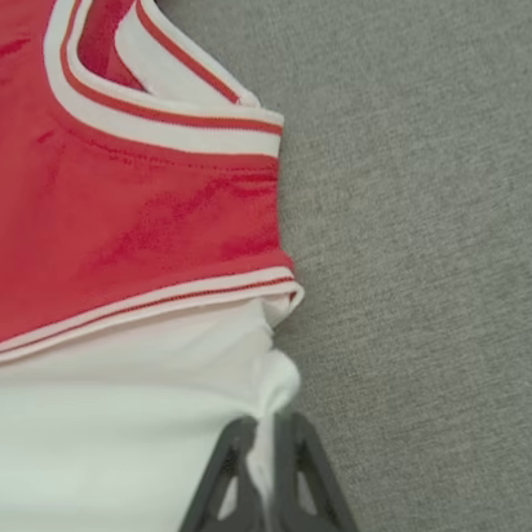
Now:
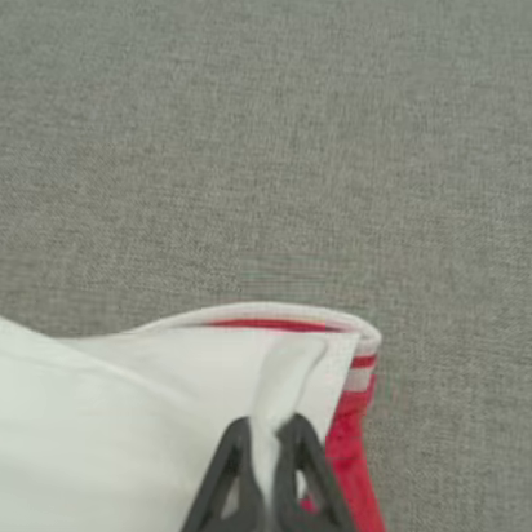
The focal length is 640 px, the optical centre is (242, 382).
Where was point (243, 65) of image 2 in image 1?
out of view
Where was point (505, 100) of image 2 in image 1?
out of view
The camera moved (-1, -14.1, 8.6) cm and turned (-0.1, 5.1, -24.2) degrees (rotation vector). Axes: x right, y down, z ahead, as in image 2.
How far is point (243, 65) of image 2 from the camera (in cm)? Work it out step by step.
Same point in image 1: out of view, so can't triangulate
Depth ≈ 20.4 cm
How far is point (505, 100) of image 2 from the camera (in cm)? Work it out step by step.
Same point in image 1: out of view, so can't triangulate
Depth ≈ 20.3 cm
